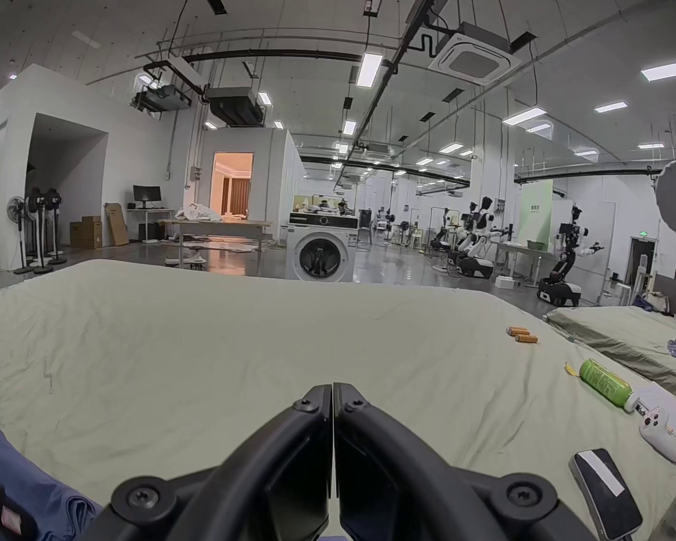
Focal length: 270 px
is point (508,207) behind point (292,270) depth-wise
(yes/no) yes
What distance is point (350,192) from the camera at? 8.23 m
Along the optical axis, what's the offset from point (256,329) to point (306,297)? 0.29 m
Which is farther out, point (298,248) or point (522,95)? point (522,95)
In three-dimensional space, how far apart are point (298,248) and point (522,95)? 8.34 m
